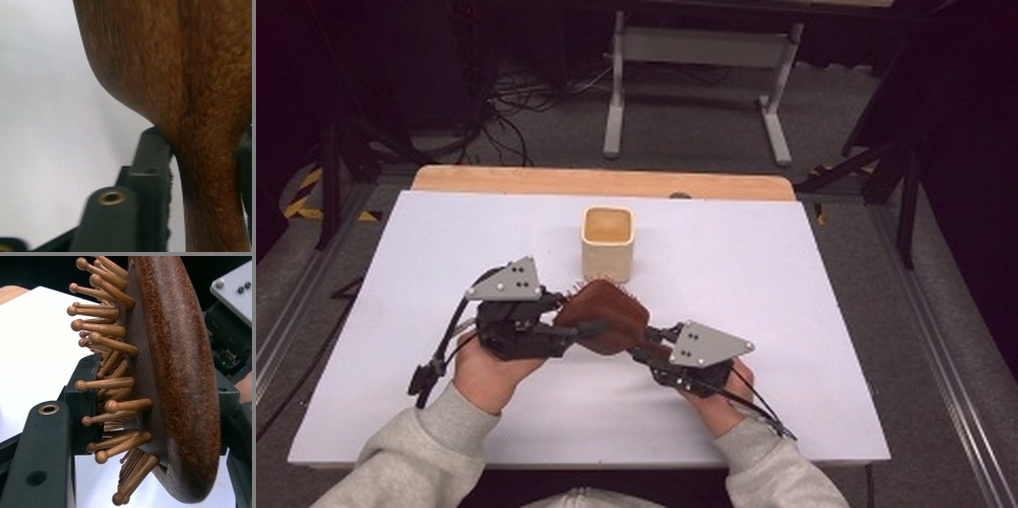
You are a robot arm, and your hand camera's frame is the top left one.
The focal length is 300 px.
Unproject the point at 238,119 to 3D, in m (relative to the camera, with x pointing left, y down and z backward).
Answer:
(-0.034, -0.002, -0.086)

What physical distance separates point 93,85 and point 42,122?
67 millimetres

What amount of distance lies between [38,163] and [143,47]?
0.461ft

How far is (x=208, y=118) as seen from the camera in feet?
0.284

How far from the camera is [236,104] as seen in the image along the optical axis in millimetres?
84

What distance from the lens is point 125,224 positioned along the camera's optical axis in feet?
0.200

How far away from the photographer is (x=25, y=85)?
0.267 meters

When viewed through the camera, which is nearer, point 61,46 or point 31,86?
point 31,86

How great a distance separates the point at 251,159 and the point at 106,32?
0.185ft

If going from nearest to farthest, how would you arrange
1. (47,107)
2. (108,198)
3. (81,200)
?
(108,198) < (81,200) < (47,107)

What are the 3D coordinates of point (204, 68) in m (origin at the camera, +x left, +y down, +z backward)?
(-0.023, -0.017, -0.084)

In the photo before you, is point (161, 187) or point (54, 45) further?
point (54, 45)

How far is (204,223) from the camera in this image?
0.083m

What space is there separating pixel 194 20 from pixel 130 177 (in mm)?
46

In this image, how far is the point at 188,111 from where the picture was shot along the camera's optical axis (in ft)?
0.291

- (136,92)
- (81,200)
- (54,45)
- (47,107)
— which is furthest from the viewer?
(54,45)

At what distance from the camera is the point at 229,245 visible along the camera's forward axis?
0.261 ft

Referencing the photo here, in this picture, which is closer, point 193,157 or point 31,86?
point 193,157

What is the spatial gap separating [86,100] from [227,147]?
19.4 cm

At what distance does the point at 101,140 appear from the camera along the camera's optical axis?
23.2cm

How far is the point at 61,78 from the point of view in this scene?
285mm

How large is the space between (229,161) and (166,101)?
26 millimetres

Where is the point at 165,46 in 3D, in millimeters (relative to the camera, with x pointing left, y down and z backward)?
(-12, -23, -87)
